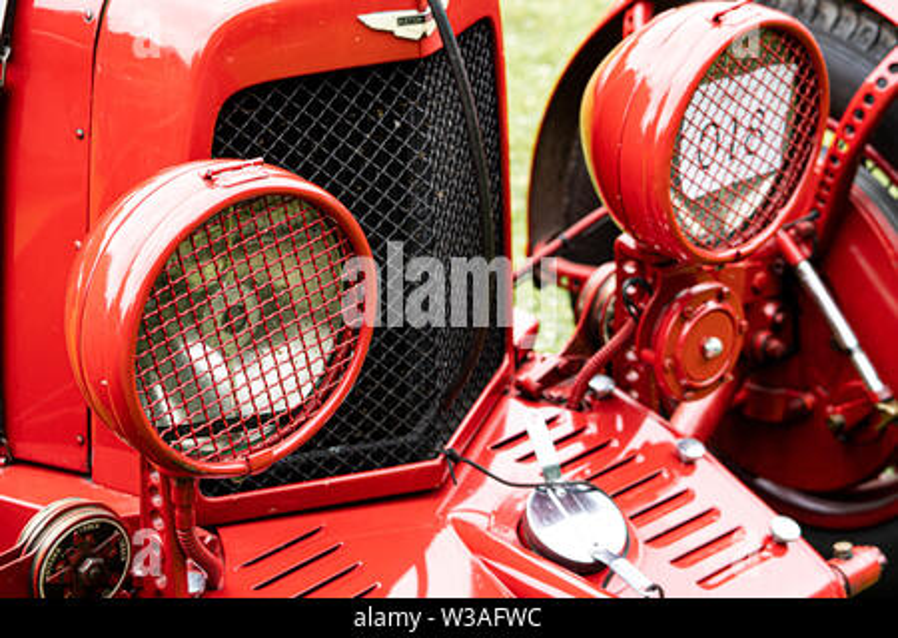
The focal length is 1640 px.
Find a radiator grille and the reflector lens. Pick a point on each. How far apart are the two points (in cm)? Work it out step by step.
Radiator grille: at (390, 200), depth ≈ 137.4 cm
Reflector lens: at (246, 329), depth ≈ 119.1 cm
Difference in the image plane ≈ 14.5 cm
Depth difference = 137.4 − 119.1 = 18.3 cm
Straight-line distance = √(difference in the image plane² + depth difference²) = √(14.5² + 18.3²) = 23.3 cm
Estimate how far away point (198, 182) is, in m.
1.151
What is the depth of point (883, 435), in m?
1.636
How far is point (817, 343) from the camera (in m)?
1.657
